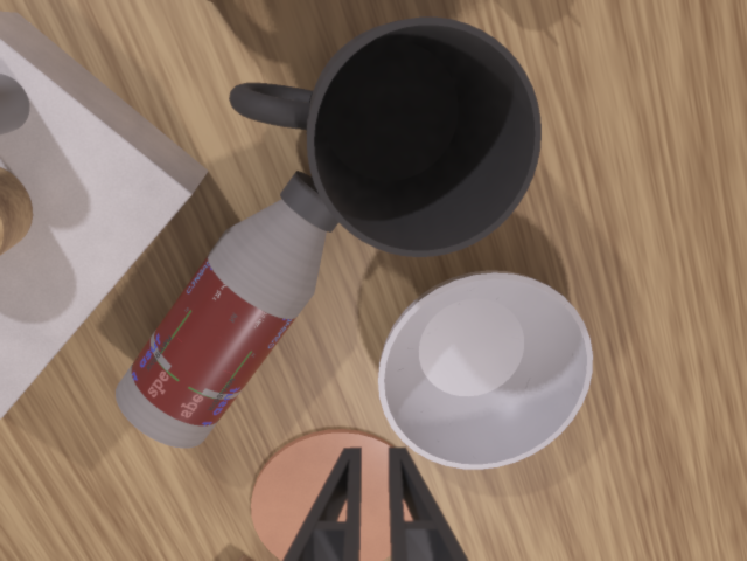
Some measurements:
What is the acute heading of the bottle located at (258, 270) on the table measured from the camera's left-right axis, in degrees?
53°
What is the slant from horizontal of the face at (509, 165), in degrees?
90°
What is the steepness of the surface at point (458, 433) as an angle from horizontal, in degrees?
55°
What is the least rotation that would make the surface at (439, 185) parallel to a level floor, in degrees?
85°
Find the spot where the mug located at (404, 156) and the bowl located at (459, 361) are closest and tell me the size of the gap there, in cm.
4 cm
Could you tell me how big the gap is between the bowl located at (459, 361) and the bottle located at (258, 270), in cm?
4 cm
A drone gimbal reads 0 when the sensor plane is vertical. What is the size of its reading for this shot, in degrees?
70°
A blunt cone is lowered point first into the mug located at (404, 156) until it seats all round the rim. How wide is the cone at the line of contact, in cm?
8 cm
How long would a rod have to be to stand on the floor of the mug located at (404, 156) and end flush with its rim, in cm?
10 cm
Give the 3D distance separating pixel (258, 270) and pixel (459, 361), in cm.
13 cm
